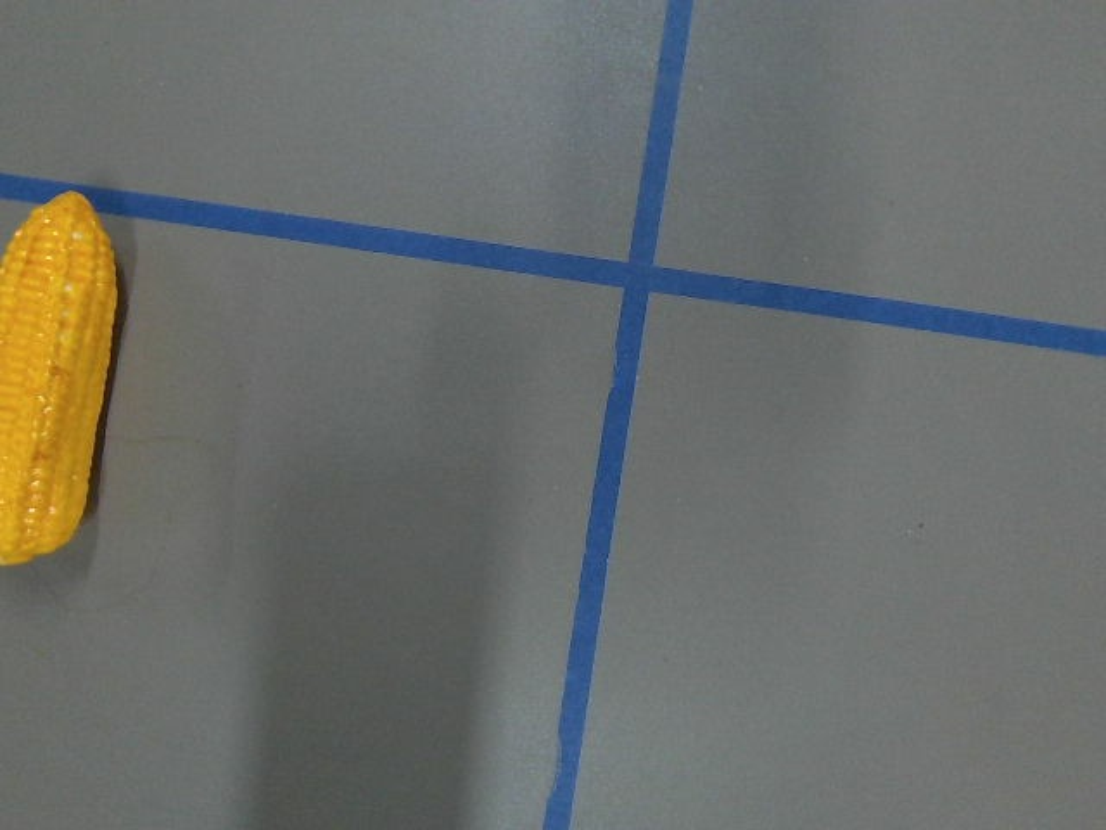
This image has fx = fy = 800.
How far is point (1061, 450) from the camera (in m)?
0.32
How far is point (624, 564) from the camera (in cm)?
31.8
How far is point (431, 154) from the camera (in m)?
0.32
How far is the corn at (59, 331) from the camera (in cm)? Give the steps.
Actual span ≈ 13.0 cm
Endpoints: (59, 196), (59, 547)
Span in the image = 547 - 196 = 351 px
Distance = focal length * actual span / span in the image = 800 * 13.0 / 351 = 29.6 cm
